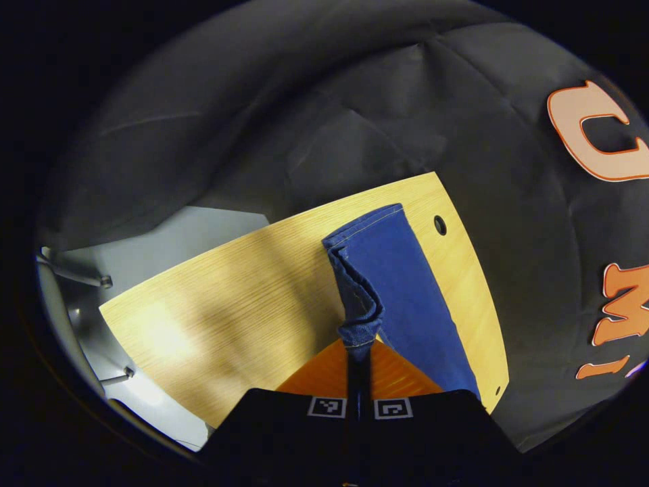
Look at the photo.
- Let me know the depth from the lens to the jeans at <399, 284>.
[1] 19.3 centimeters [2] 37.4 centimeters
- 2
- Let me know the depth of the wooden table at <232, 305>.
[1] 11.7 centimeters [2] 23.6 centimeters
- 2
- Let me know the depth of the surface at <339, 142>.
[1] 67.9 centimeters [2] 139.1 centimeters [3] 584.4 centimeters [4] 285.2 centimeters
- 1
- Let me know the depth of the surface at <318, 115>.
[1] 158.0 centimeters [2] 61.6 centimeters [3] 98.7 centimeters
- 2
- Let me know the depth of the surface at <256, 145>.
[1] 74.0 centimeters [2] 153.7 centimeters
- 1
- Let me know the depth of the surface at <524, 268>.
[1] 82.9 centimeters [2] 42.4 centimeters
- 2
